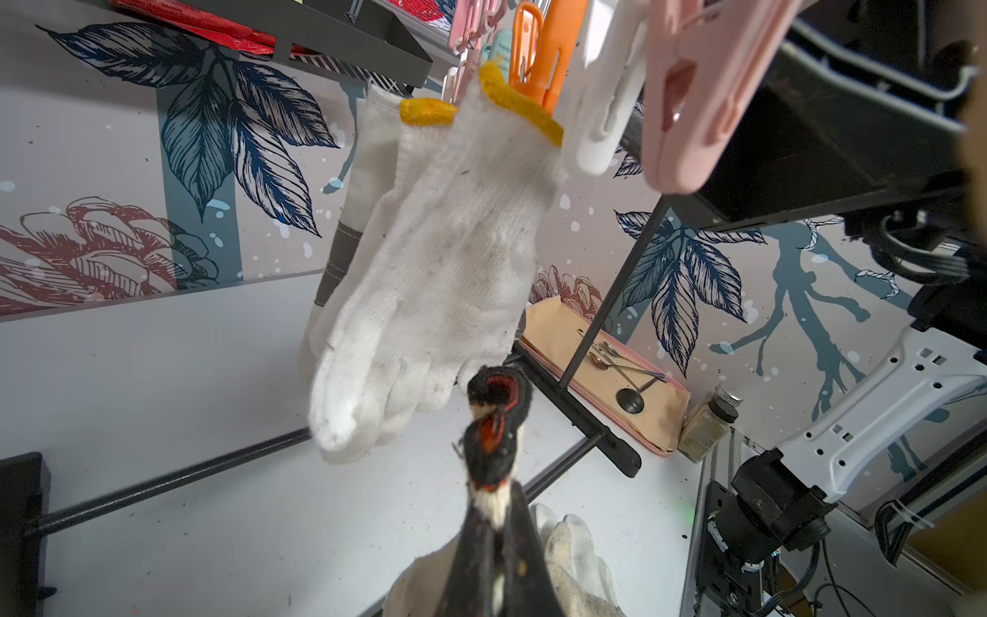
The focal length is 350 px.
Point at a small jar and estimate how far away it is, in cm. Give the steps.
Location: (711, 423)
Opposite edges: (681, 452), (734, 396)
Span in pixels = sqrt((734 - 681)**2 + (452 - 396)**2) = 77 px
True span ~ 12.8 cm
Depth = focal length * true span / span in pixels = 350 * 12.8 / 77 = 58.2 cm
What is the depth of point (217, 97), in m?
0.47
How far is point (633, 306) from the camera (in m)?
0.81
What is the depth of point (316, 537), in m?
0.32
